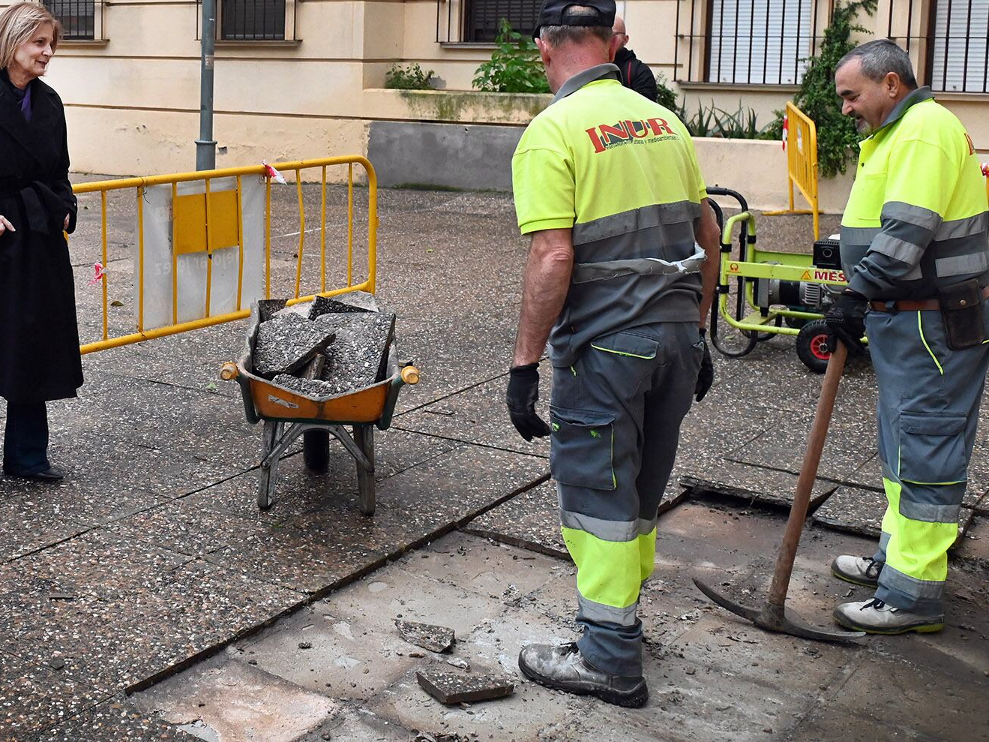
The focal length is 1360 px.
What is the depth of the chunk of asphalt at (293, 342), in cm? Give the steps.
Edges: (256, 338), (334, 338)
Physical size ≈ 32.1 cm
Size in the image = 334 − 256 = 78 px
Distance from the camera = focal length × physical size ÷ size in the image = 1360 × 32.1 ÷ 78 = 559.7 cm
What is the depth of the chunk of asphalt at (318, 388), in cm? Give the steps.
Edges: (273, 378), (353, 390)
Physical size ≈ 31.0 cm
Size in the image = √((353 − 273)² + (390 − 378)²) = 81 px
Distance from the camera = focal length × physical size ÷ size in the image = 1360 × 31.0 ÷ 81 = 520.5 cm
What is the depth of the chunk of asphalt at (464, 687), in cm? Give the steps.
Edges: (416, 676), (512, 692)
Physical size ≈ 27.6 cm
Size in the image = √((512 − 416)² + (692 − 676)²) = 97 px
Distance from the camera = focal length × physical size ÷ size in the image = 1360 × 27.6 ÷ 97 = 387.0 cm
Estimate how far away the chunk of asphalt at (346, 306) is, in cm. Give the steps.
Edges: (309, 309), (374, 300)
Physical size ≈ 29.9 cm
Size in the image = √((374 − 309)² + (309 − 300)²) = 66 px
Distance from the camera = focal length × physical size ÷ size in the image = 1360 × 29.9 ÷ 66 = 616.1 cm
